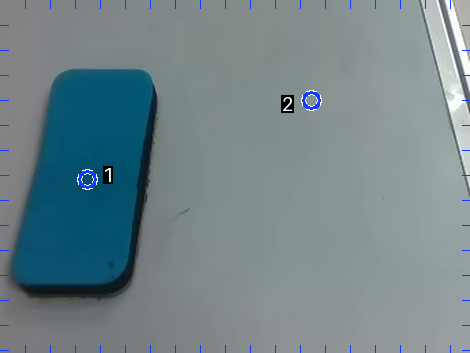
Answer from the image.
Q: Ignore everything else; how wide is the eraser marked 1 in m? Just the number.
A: 0.057
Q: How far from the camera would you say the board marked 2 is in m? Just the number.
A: 0.453
